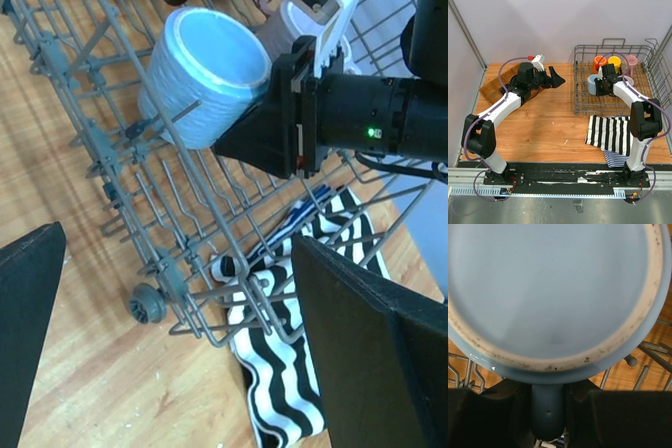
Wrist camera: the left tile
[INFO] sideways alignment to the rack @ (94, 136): Left by 6 centimeters.
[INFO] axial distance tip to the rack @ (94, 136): 15 centimeters.
